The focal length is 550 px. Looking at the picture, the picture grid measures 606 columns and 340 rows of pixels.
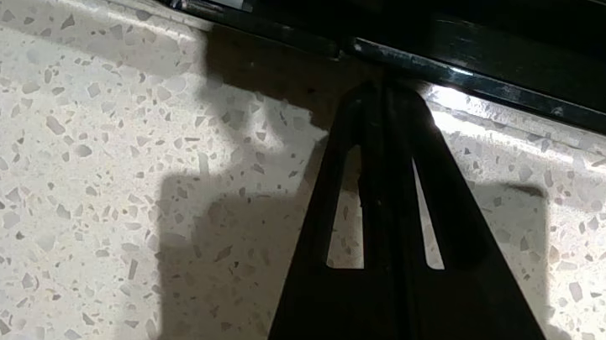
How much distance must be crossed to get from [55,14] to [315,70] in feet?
0.28

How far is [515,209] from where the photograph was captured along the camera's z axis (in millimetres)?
158

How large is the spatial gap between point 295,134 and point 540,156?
2.86 inches

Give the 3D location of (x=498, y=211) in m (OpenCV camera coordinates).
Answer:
(0.058, 0.012, 0.159)

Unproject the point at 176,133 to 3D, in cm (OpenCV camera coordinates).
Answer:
(-3.9, -1.1, 17.0)

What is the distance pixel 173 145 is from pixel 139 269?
3.9 cm

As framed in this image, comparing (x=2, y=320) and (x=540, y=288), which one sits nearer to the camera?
(x=540, y=288)

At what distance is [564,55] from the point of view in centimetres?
12.9

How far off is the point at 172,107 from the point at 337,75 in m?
0.05

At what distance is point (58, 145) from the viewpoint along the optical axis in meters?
0.17

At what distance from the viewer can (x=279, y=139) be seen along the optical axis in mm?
167

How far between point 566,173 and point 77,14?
15.7cm

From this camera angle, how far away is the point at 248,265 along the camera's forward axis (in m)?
0.17

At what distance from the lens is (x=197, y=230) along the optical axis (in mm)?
170

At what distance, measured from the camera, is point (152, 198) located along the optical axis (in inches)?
6.76

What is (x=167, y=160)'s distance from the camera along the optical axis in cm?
17.1

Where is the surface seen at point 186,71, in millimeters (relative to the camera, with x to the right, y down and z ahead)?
(-36, -30, 169)

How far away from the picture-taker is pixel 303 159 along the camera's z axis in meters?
0.17

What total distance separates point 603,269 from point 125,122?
14.9 centimetres

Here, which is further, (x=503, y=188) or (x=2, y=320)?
(x=2, y=320)
